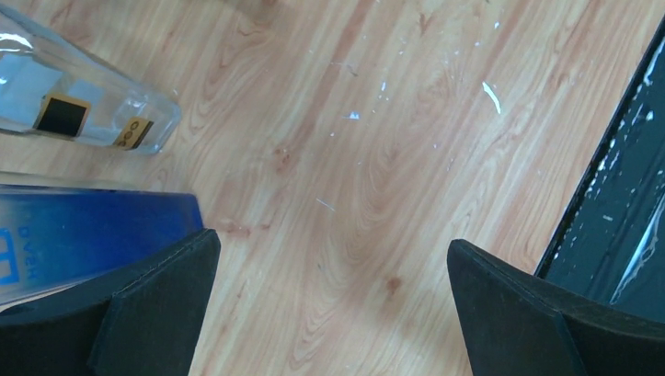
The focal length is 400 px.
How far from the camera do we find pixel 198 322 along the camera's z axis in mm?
132

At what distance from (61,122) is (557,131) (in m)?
0.424

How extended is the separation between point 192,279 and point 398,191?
29.4cm

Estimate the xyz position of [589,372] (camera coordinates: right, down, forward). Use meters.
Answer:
(0.043, 0.031, 0.065)

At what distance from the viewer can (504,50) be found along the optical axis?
0.390m

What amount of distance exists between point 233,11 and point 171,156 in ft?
0.547

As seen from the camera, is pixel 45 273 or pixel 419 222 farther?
pixel 419 222

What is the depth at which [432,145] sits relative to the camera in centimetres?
39.4

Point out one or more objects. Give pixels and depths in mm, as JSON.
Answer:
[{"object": "blue label", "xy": [65, 235], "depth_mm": 252}]

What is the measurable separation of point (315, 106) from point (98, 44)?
25.2 centimetres

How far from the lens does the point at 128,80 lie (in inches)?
13.10

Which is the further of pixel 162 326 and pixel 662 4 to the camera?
pixel 662 4

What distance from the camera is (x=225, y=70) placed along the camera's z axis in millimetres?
419

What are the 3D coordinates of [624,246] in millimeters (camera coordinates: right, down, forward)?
(277, 56, 371)

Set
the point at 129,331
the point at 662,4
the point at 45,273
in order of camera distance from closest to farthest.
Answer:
the point at 129,331 → the point at 45,273 → the point at 662,4

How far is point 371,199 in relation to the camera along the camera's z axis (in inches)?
15.69

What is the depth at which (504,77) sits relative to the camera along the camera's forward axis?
1.277 feet

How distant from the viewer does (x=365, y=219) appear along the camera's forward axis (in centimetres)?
39.9
